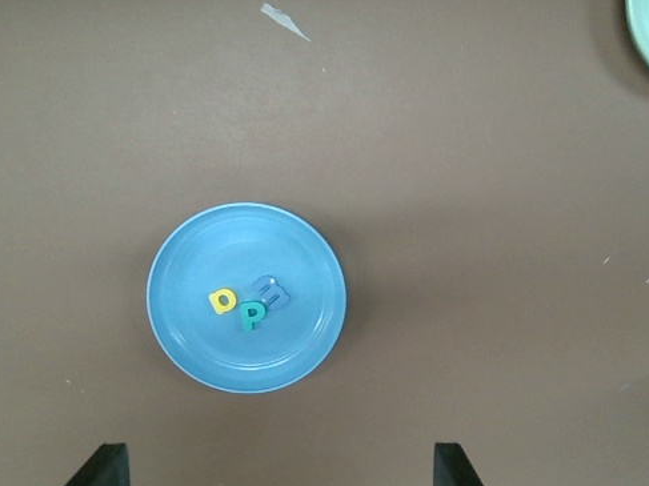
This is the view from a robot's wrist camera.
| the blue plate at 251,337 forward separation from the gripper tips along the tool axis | 37.5 cm |
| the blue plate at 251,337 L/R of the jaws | left |
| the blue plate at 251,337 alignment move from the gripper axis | 5.8 cm left, then 5.2 cm down |
